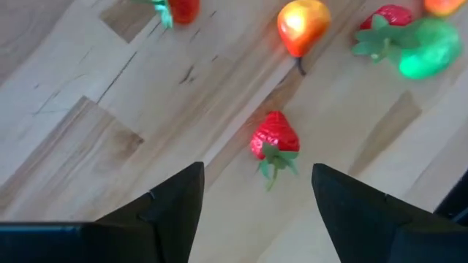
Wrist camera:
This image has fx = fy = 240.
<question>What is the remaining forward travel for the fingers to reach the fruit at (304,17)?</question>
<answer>~5.8 centimeters</answer>
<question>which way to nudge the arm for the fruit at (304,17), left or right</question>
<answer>Right</answer>
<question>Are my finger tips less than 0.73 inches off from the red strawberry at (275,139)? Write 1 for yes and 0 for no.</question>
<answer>0</answer>
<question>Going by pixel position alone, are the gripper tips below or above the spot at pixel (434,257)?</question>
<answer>Above</answer>
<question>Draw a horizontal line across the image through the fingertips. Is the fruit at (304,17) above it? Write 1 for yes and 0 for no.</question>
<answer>1</answer>
